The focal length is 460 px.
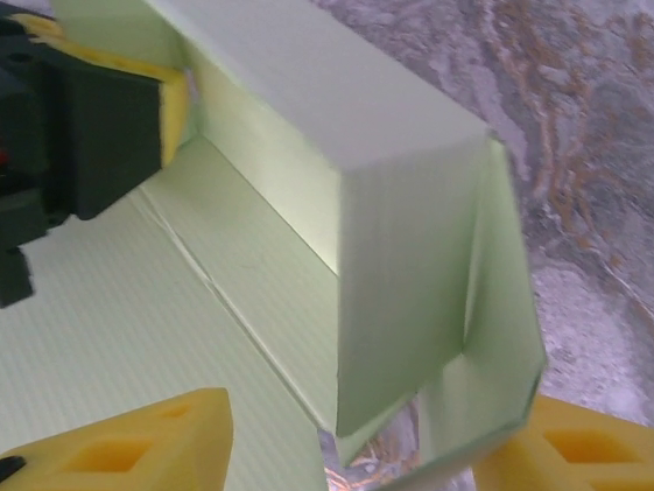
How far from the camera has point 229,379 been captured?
0.164 meters

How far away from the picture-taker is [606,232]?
0.207m

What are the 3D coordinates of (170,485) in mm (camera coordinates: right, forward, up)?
(-23, 67, -35)

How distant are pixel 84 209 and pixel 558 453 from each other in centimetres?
16.3

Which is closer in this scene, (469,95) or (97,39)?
(97,39)

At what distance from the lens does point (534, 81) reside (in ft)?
0.757

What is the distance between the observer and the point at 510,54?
0.779ft

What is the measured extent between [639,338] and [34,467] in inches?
8.71

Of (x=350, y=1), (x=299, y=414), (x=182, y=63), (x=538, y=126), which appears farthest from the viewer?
(x=350, y=1)

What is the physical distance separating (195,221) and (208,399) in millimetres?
124

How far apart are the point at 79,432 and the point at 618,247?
219mm

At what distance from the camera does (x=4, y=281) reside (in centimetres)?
13.5

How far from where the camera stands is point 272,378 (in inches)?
6.42

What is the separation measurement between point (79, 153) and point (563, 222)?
0.206 meters

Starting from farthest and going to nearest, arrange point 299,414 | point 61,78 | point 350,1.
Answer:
point 350,1 > point 299,414 > point 61,78

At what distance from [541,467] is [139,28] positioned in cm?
18.2

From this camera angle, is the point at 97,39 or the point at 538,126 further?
the point at 538,126

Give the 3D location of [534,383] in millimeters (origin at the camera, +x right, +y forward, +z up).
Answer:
(36, 77, -24)

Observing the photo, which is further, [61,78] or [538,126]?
[538,126]

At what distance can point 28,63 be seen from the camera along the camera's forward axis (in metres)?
0.133

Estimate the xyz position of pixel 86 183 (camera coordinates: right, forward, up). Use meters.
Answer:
(-0.084, 0.160, 0.022)

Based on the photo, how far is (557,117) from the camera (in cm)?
22.4

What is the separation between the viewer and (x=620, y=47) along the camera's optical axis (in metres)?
0.219
